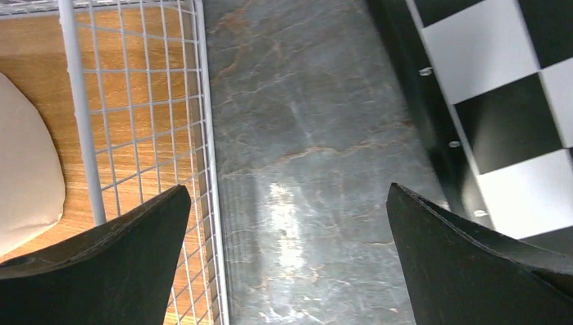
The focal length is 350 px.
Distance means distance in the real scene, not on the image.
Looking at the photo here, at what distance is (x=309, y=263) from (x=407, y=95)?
10.3cm

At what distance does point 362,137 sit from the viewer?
6.61 inches

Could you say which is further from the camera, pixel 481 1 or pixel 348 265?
pixel 348 265

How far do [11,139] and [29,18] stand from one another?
6.4 cm

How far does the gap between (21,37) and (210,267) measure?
164 mm

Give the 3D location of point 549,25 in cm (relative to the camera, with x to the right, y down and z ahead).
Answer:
(9.4, -4.9, 12.2)

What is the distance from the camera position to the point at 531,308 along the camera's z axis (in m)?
0.061

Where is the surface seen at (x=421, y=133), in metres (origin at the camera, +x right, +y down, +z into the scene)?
(0.060, -0.013, 0.156)

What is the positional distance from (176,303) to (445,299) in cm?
16.7

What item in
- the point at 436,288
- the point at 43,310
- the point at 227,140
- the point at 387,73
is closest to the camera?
the point at 43,310

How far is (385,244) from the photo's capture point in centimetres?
18.0

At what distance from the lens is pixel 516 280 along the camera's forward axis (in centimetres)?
6.5

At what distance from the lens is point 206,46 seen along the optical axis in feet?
0.577

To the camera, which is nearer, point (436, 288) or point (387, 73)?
point (436, 288)

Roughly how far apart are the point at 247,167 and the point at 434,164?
9.2 centimetres

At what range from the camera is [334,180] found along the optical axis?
0.178 m

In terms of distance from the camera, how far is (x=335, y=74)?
6.41 inches

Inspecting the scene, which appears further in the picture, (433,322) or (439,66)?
(439,66)

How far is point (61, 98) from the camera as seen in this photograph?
0.622ft

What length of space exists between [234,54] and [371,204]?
101 millimetres

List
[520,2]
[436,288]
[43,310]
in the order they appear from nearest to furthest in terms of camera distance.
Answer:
[43,310] < [436,288] < [520,2]

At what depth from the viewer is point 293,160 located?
0.180 m

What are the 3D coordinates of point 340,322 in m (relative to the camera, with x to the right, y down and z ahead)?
(0.031, 0.090, 0.201)
